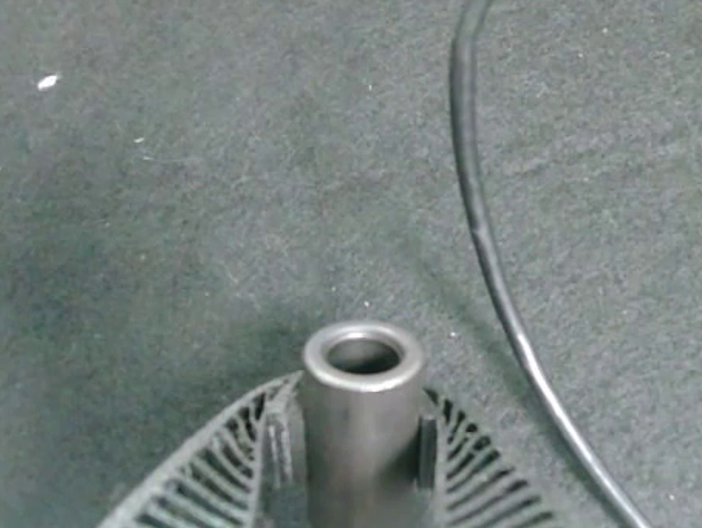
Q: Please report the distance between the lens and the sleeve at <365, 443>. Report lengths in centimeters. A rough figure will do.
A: 11
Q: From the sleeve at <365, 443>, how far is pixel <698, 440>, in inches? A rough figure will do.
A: 3
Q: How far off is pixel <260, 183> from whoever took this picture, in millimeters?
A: 172
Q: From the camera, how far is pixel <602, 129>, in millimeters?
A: 163
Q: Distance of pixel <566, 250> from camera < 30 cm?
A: Yes
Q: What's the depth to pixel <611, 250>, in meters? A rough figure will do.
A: 0.15
